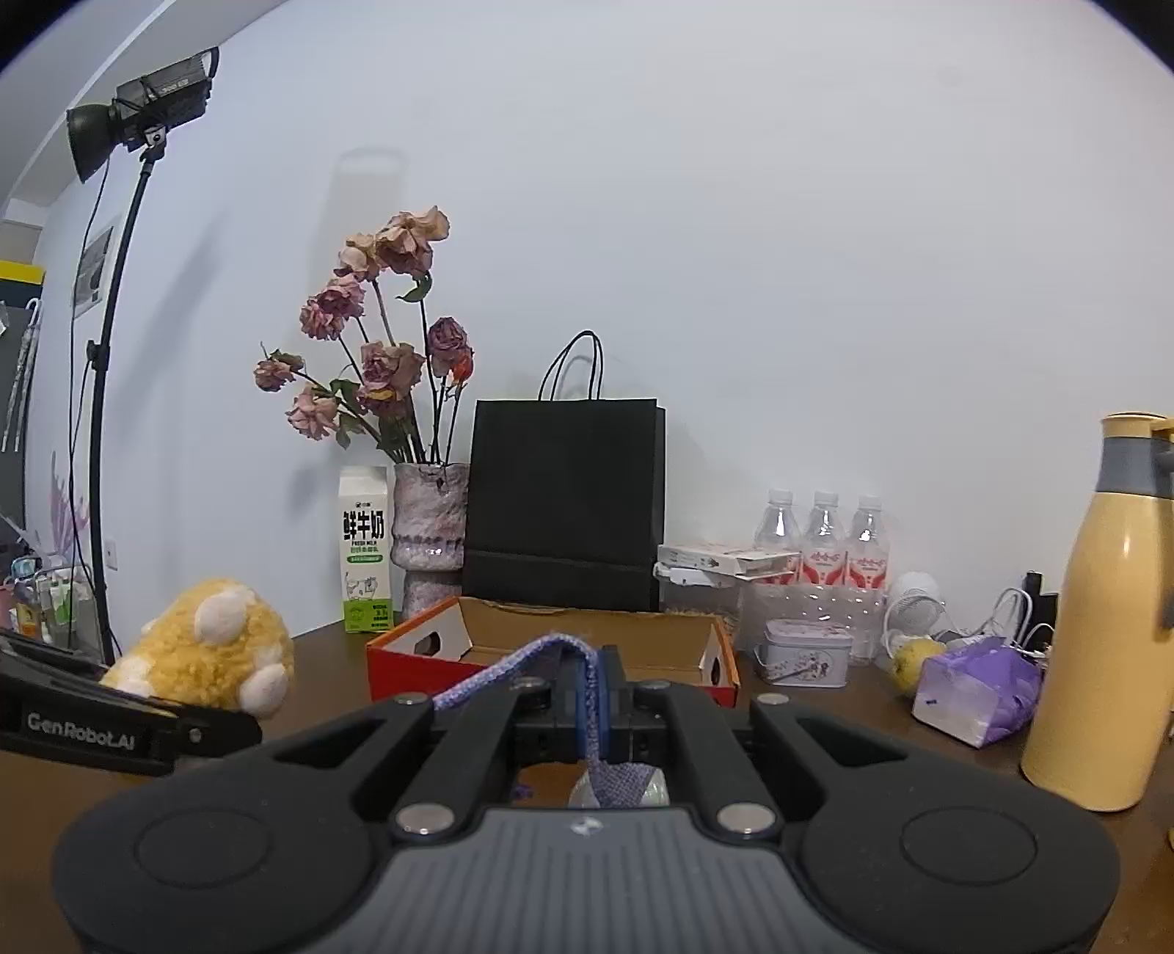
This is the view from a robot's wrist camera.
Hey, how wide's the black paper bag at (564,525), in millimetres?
My estimate is 258 mm.
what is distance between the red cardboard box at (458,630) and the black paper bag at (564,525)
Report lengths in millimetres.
The distance is about 188 mm.
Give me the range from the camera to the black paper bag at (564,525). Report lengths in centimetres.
The black paper bag at (564,525) sits about 68.5 cm away.
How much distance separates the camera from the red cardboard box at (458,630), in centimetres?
It's roughly 66.4 cm from the lens.
